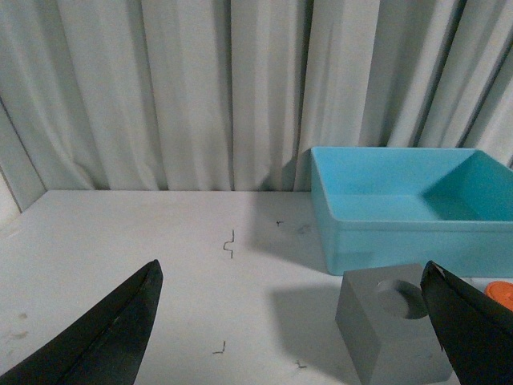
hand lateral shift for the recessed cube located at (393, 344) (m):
0.110 to the right
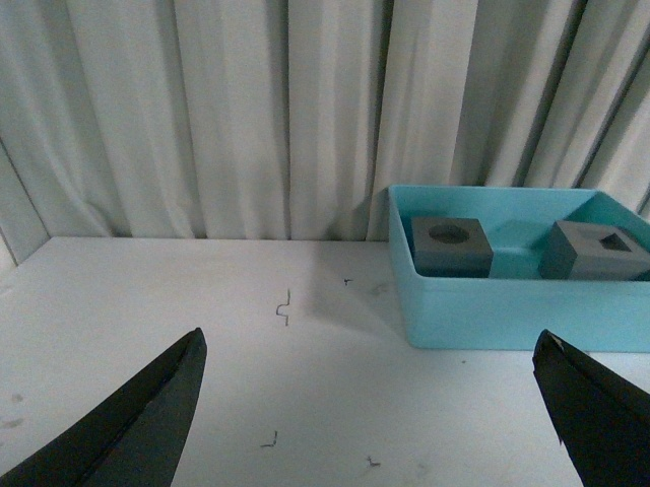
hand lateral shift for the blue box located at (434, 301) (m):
0.103 to the right
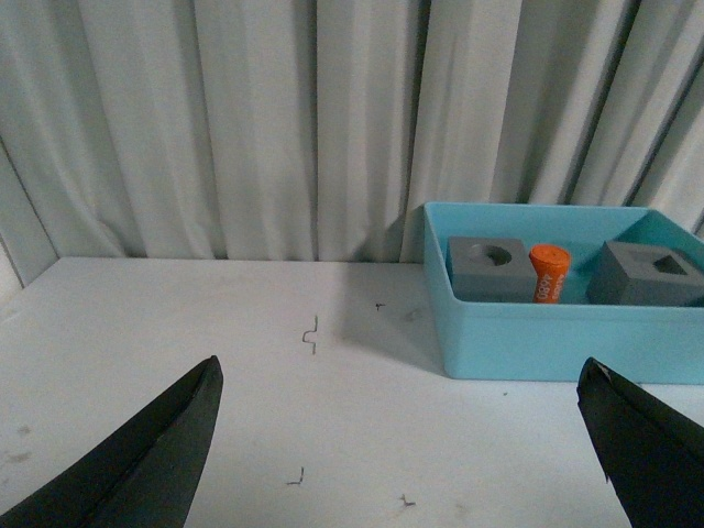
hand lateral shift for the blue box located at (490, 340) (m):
0.126 to the right
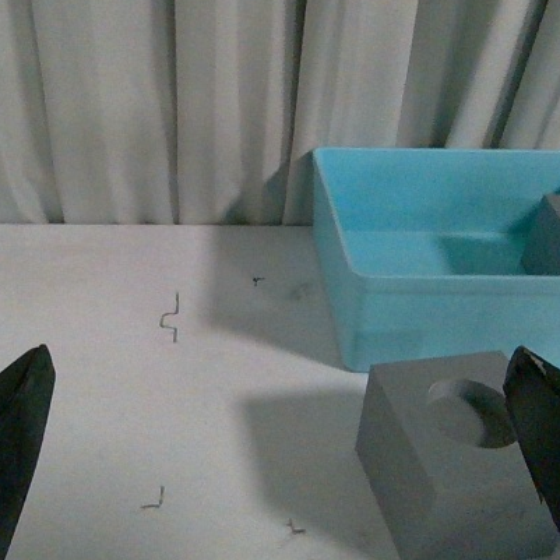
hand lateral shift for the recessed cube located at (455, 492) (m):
0.110 to the right
